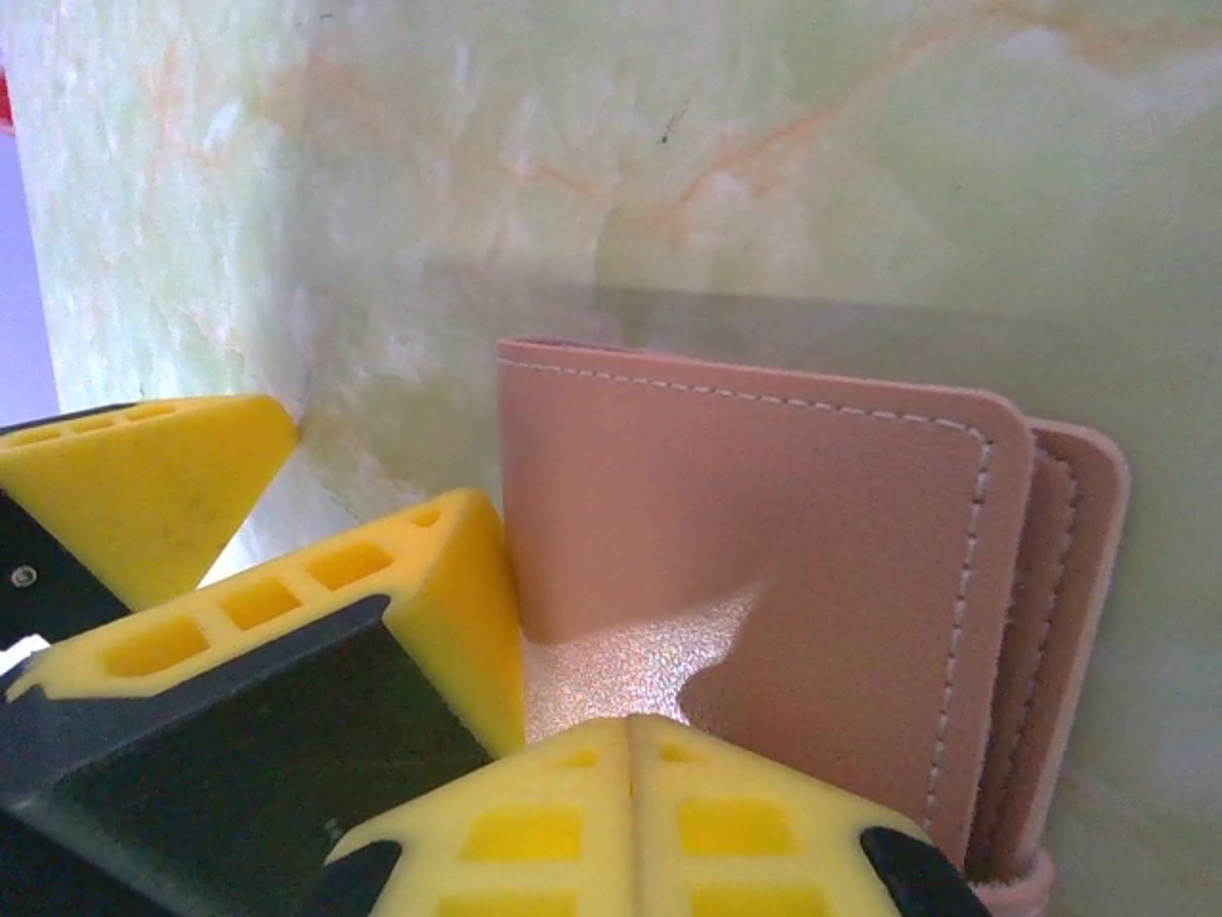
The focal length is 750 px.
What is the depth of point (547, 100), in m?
0.110
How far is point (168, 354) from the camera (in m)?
0.262
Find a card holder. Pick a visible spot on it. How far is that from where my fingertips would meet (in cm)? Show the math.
Where the fingertips would meet: at (630, 751), depth ≈ 9.3 cm
Card holder: at (766, 554), depth ≈ 8.7 cm
Ahead = object depth - fingertip depth = 8.7 - 9.3 = -0.6 cm
Right of the fingertips ≈ 1.6 cm
Down from the fingertips ≈ -2.5 cm
Distance = √(ahead² + right² + down²) = √((-0.6)² + 1.6² + (-2.5)²) = 3.0 cm
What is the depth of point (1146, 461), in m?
0.065
